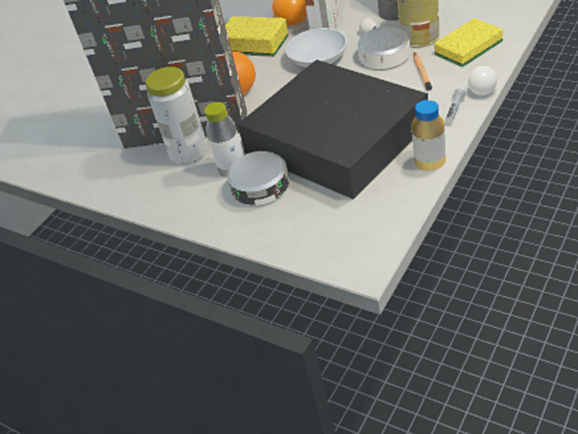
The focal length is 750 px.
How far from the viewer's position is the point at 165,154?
46.47 inches

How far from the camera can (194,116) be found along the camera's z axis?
110.8 cm

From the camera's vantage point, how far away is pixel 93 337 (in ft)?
3.226

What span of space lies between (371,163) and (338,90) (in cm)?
15.1

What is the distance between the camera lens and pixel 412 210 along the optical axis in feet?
3.269

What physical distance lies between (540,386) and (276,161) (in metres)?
0.791

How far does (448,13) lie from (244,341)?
81.5 cm

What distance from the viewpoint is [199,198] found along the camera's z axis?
1089mm

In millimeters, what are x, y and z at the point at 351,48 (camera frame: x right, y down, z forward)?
(109, -292, 1307)

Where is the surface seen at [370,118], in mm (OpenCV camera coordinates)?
(115, -138, 1060)

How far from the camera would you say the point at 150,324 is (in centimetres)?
85.7

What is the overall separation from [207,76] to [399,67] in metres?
0.331

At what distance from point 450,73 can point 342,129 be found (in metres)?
0.257

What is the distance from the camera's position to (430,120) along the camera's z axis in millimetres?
995

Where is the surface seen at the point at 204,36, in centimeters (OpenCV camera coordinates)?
(-12.0, -25.6, 106.7)

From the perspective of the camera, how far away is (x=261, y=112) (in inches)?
44.01

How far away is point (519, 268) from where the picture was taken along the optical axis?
172.0 cm
